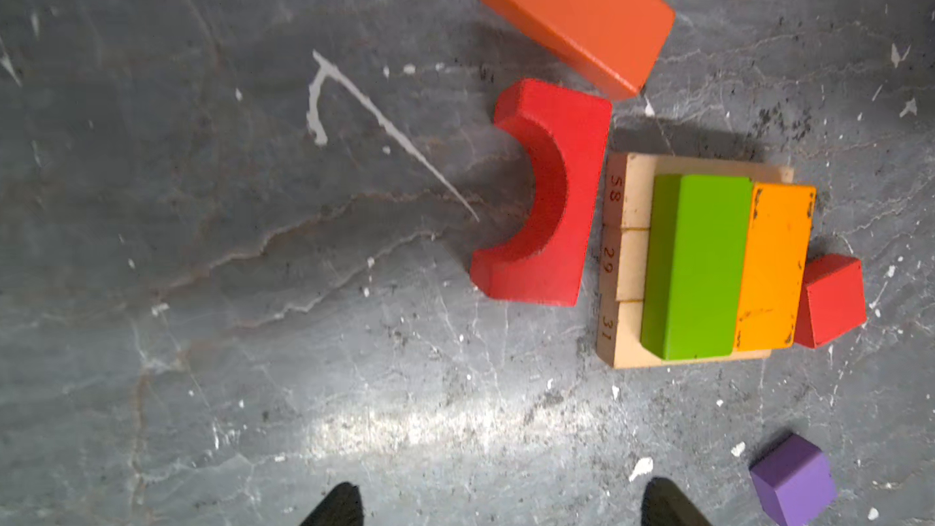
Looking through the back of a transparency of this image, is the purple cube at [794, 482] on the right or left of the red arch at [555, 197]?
left
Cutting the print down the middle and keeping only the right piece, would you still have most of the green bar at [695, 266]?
yes
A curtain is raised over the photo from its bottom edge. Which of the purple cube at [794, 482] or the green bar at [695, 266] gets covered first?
the purple cube
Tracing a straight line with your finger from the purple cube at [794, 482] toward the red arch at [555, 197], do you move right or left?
left
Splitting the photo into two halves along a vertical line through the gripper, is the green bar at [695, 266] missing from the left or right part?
left
